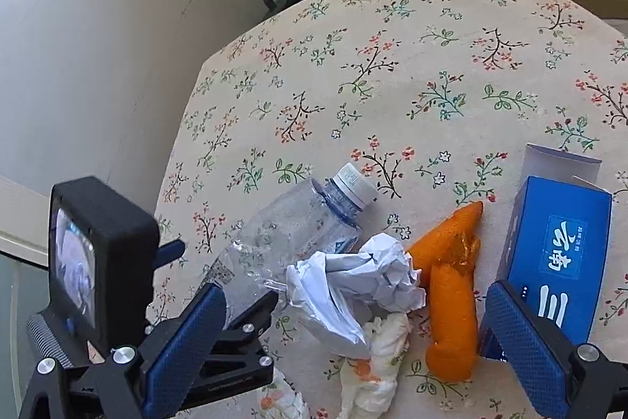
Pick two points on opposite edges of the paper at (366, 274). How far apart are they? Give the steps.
Physical size ≈ 7.1 cm
Opposite edges: (308, 331), (400, 243)
Size in the image = √((400 - 308)² + (331 - 243)²) = 127 px
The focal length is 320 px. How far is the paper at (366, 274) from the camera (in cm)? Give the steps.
Distance from the camera = focal length × physical size / size in the image = 320 × 7.1 / 127 = 17.9 cm
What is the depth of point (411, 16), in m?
0.298
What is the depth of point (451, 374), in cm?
16.7
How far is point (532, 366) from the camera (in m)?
0.072
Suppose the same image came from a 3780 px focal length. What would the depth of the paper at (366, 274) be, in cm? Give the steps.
Distance from the camera = focal length × physical size / size in the image = 3780 × 7.1 / 127 = 211.3 cm
